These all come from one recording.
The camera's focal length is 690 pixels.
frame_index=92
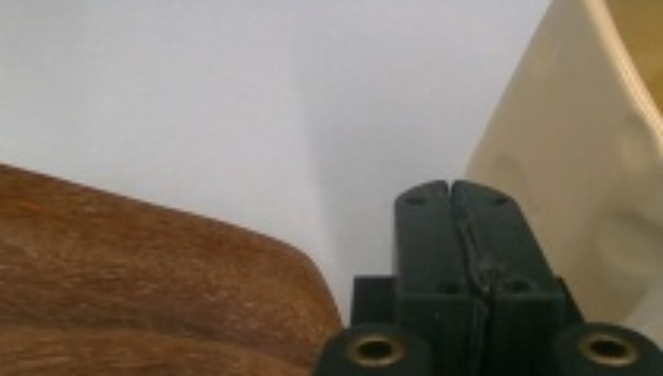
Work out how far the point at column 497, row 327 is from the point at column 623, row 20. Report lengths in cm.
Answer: 15.1
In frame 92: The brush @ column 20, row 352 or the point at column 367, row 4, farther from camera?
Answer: point at column 367, row 4
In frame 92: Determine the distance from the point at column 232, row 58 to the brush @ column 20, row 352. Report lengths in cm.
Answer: 15.1
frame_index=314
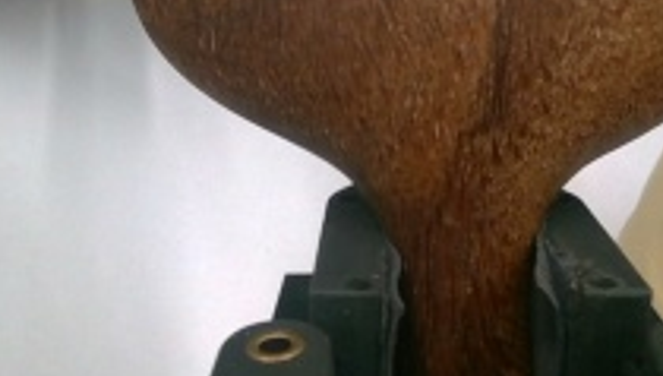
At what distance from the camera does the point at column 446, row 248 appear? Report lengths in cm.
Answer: 7.9
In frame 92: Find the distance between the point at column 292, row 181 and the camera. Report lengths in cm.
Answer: 25.2
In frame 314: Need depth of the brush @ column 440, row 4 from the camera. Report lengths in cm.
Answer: 6.9
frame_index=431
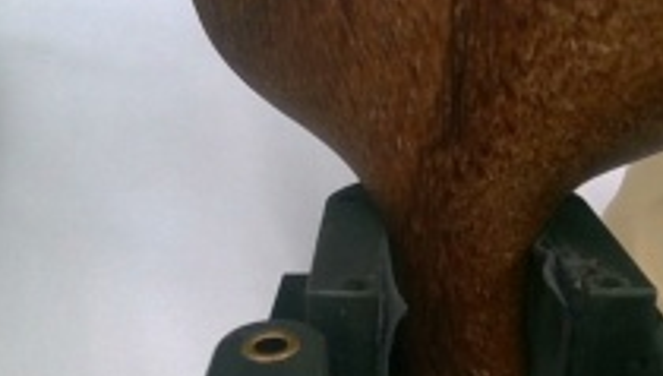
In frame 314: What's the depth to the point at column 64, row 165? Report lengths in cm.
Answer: 27.8
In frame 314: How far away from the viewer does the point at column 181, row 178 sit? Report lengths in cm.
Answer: 27.9
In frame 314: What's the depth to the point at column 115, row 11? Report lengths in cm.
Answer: 36.0
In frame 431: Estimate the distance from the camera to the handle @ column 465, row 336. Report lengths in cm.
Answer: 7.9
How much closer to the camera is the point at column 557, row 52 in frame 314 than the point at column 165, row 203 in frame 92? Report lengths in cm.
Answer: 17.1
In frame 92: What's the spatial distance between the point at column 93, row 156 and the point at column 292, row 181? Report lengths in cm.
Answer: 7.0
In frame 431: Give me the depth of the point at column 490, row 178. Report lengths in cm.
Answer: 7.6
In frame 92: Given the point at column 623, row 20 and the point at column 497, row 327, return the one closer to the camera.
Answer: point at column 497, row 327
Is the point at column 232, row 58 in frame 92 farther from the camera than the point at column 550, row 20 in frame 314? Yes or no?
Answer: yes
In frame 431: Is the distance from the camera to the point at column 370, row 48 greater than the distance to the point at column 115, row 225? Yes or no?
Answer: no
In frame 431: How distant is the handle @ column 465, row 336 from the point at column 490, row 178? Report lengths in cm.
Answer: 1.9
